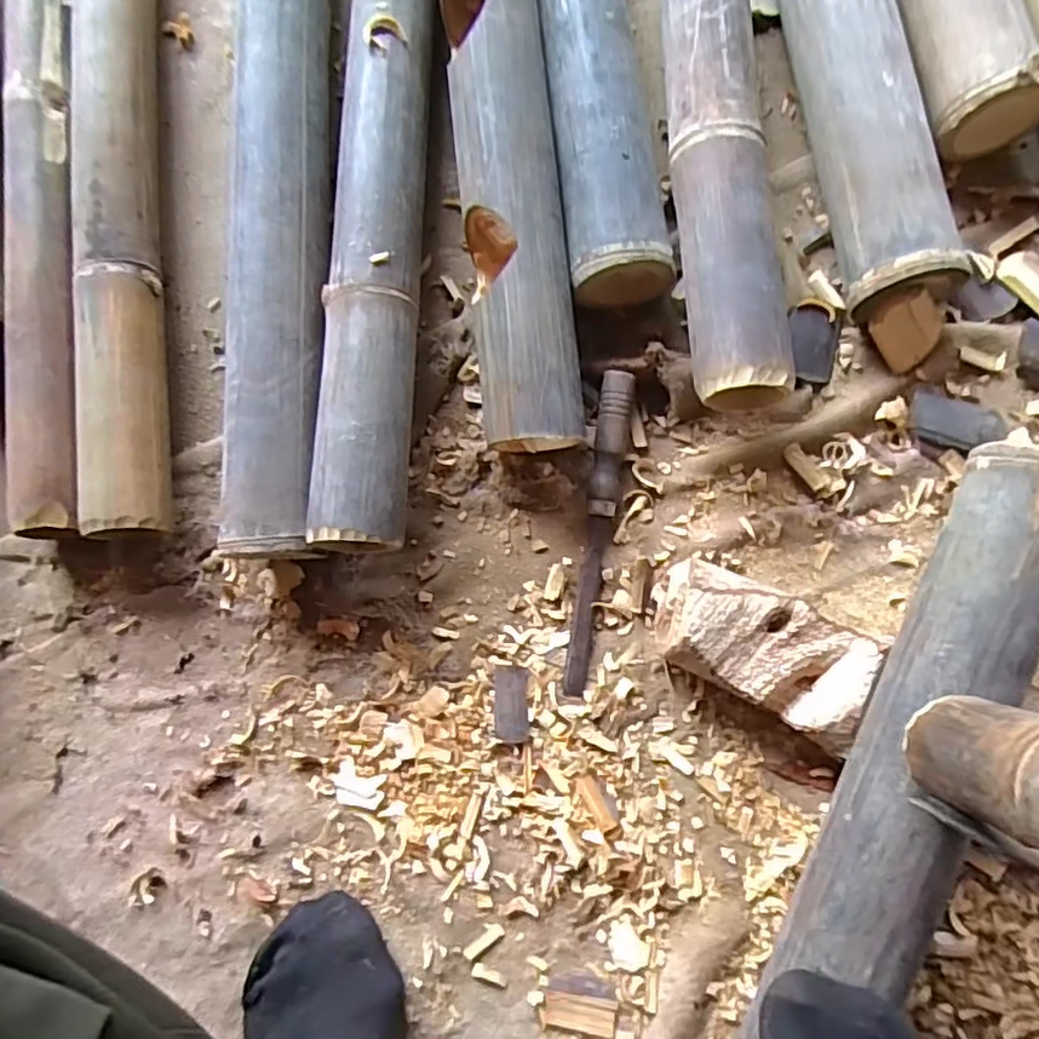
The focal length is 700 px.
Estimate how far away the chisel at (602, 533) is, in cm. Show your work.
Endpoints: (620, 370), (579, 697)
Physical size ≈ 24.5 cm
Size in pixels = √((620 − 579)² + (697 − 370)²) = 330 px
Distance = focal length × physical size / size in pixels = 700 × 24.5 / 330 = 52.0 cm
